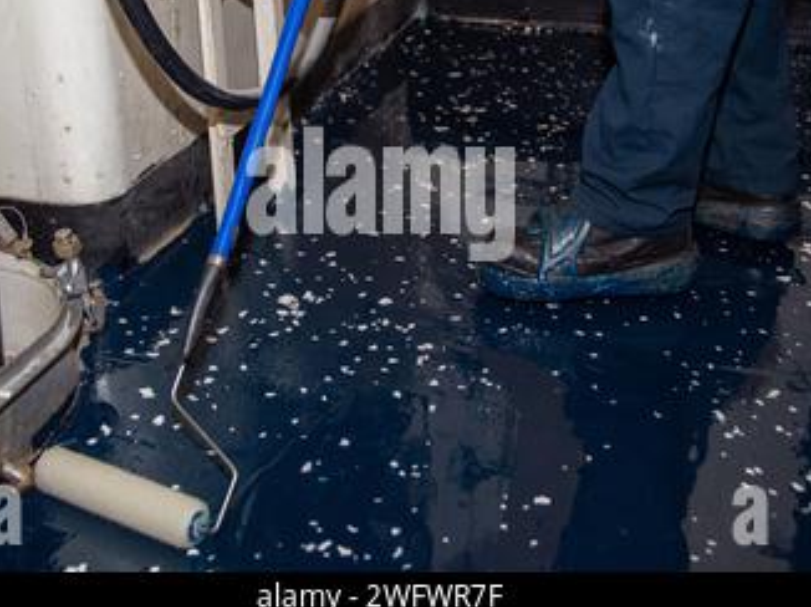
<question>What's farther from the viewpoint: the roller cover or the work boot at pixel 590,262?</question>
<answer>work boot</answer>
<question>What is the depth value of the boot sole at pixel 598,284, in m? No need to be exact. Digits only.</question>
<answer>2.3</answer>
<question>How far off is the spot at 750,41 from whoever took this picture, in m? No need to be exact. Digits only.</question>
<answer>2.4</answer>
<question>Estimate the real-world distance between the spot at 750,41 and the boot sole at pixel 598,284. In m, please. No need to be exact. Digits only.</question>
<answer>0.4</answer>
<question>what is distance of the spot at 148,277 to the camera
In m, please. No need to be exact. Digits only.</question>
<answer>2.4</answer>
